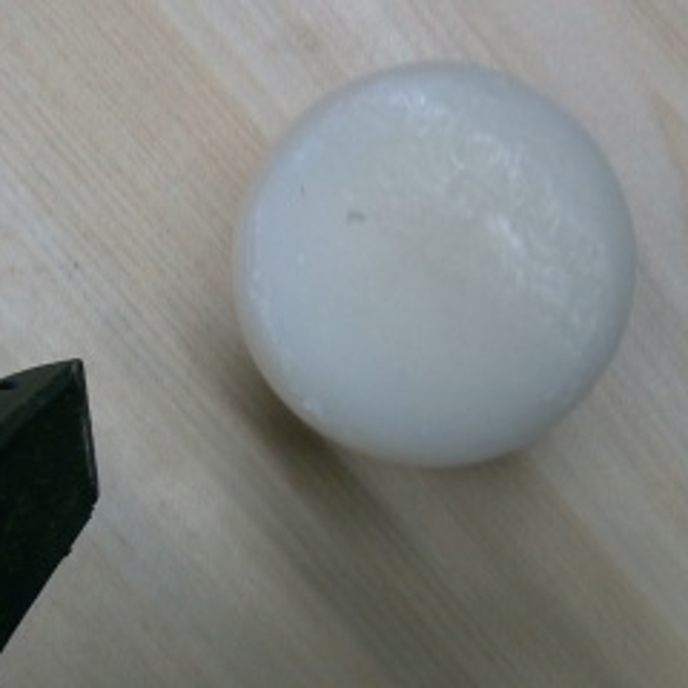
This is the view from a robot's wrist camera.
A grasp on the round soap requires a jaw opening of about 6.2 cm.
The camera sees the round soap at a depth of 9.4 cm.
